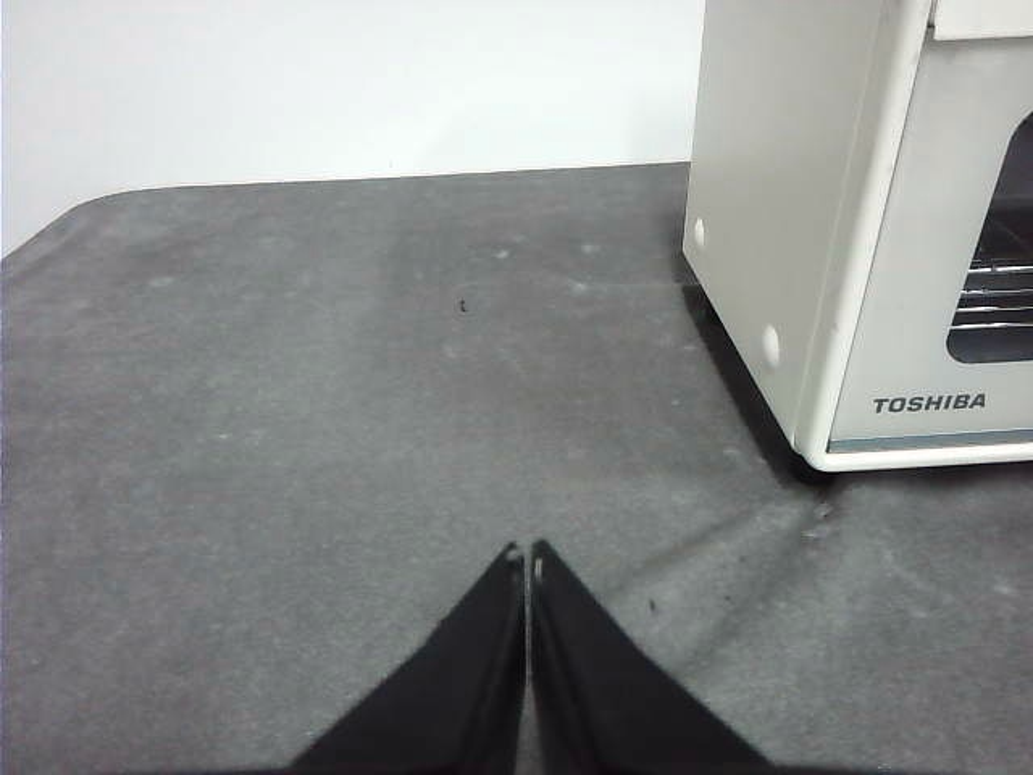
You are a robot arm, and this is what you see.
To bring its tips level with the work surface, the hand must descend 11 centimeters.
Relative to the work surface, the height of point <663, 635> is 0 centimeters.
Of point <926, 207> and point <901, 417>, point <901, 417> is lower.
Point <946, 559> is 0 centimeters above the work surface.
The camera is 21 centimeters above the work surface.
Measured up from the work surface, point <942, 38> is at 18 centimeters.
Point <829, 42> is 17 centimeters above the work surface.
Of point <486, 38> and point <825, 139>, point <486, 38> is lower.
